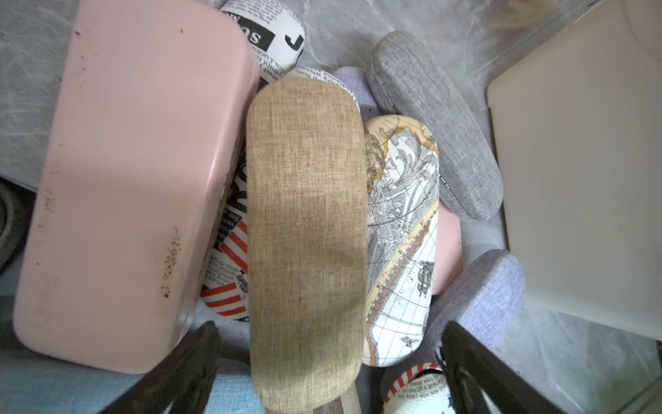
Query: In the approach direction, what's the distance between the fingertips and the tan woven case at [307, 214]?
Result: 32 mm
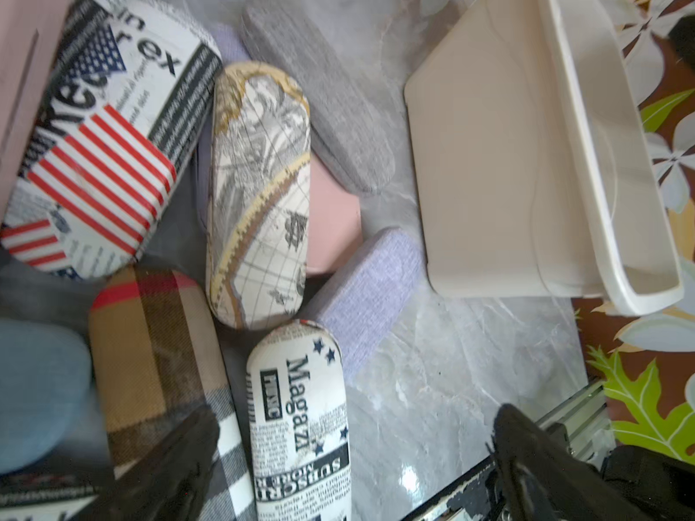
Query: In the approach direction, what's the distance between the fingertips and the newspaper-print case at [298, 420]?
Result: 48 mm
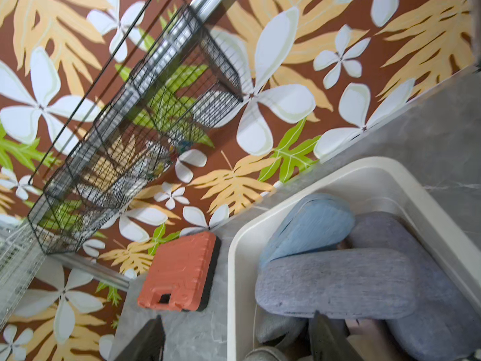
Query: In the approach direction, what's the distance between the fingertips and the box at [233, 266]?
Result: 180 mm
